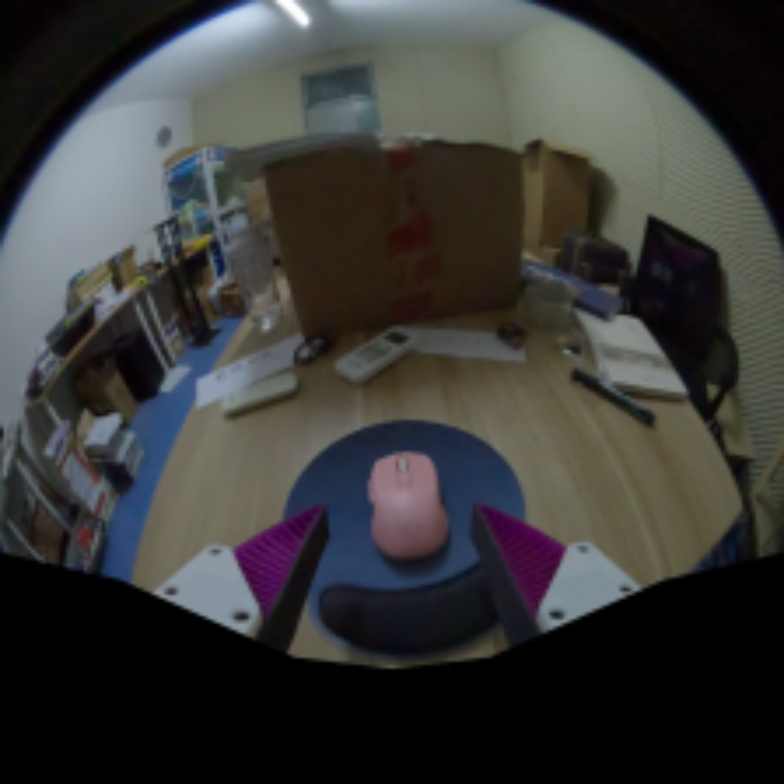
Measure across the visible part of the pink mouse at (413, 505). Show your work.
Actual span ≈ 5.1 cm
Edge pixels: (377, 508), (440, 503)
Span in pixels = √((440 - 377)² + (508 - 503)²) = 63 px
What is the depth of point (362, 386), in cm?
41.6
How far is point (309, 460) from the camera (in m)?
0.33
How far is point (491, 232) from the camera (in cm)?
45.0
